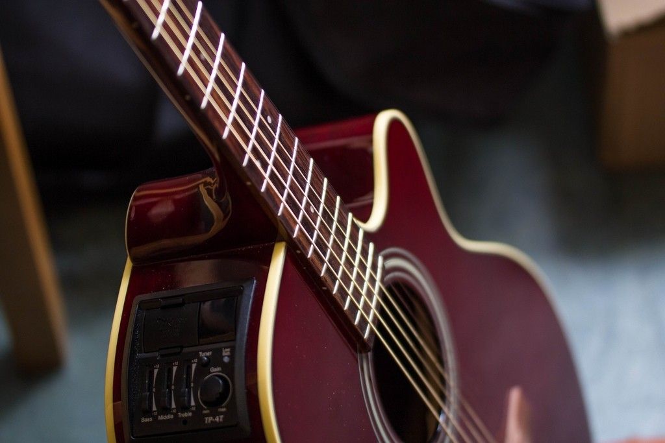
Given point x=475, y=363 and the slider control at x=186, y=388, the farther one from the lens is point x=475, y=363.
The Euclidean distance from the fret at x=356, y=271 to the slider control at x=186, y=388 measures 0.114 m.
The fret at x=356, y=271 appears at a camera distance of 0.560 m.
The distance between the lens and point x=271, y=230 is 0.518 m.
